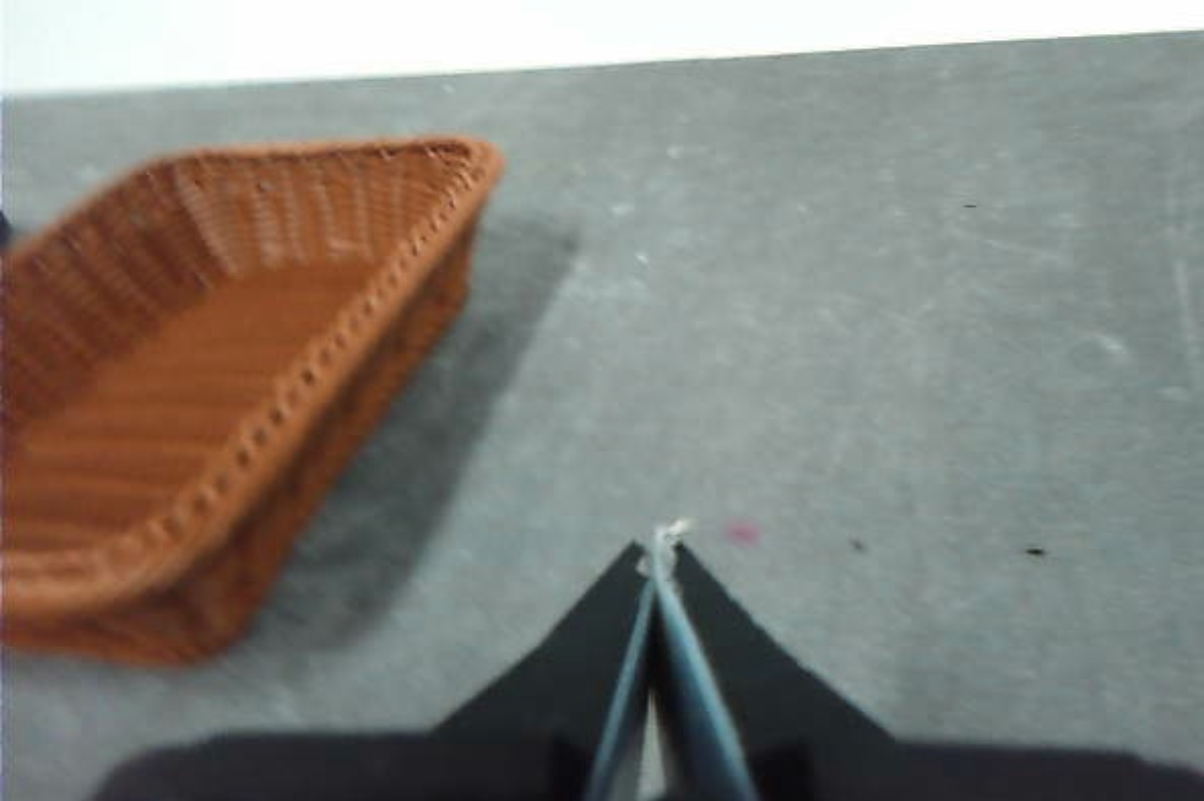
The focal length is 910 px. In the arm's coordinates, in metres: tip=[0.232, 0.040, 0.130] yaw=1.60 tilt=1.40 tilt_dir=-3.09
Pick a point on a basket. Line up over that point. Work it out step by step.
Basket: at (206, 389)
Going straight down, the gripper lands: below the image
Gap right in the image ≈ -0.211 m
Gap up in the image ≈ 0.245 m
Image right, in the arm's axes = (cos(yaw), sin(yaw)) = (cos(1.60), sin(1.60)) = (-0.029, 1.000)
Image up, in the arm's axes = (-sin(yaw), cos(yaw)) = (-1.000, -0.029)
Move = gap right × image right + gap up × image up = -0.211 × (-0.029, 1.000) + 0.245 × (-1.000, -0.029) = (-0.239, -0.218) m
New position = tip + move = (0.232, 0.040) + (-0.239, -0.218) = (-0.007, -0.178) m
Distance to move = √((-0.239)² + (-0.218)²) = 0.323 m
Lined up before moving (within 0.02 m)? 0.323 ≥ 0.02, so no
